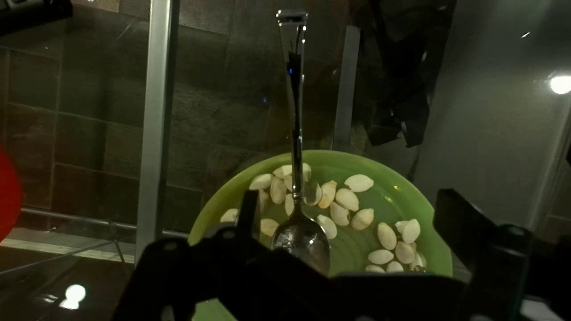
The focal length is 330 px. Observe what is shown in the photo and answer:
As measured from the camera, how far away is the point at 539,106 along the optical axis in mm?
226

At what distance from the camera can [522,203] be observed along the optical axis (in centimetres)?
23.9

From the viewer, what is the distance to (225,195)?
222 millimetres

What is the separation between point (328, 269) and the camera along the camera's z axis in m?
0.23

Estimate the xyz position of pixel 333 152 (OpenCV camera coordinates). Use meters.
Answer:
(0.029, -0.007, 0.212)

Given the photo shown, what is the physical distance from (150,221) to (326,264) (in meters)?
0.14

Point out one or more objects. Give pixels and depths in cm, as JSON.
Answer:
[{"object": "shiny metal spoon", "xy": [303, 241], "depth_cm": 21.2}, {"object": "green plate", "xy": [379, 166], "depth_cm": 21.1}]

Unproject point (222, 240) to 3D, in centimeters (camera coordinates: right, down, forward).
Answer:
(-2.2, 2.7, 11.2)

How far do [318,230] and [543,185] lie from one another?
0.17 m

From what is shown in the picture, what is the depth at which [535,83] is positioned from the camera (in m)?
0.22

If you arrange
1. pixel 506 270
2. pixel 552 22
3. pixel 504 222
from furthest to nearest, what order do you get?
pixel 504 222 → pixel 552 22 → pixel 506 270

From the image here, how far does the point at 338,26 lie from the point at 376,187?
0.11 metres

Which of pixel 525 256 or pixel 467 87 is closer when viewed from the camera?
pixel 525 256

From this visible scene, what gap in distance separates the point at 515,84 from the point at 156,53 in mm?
253

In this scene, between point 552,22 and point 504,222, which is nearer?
point 552,22

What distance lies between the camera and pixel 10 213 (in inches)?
8.95

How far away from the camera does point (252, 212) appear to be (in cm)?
13.3

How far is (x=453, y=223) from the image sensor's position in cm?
14.3
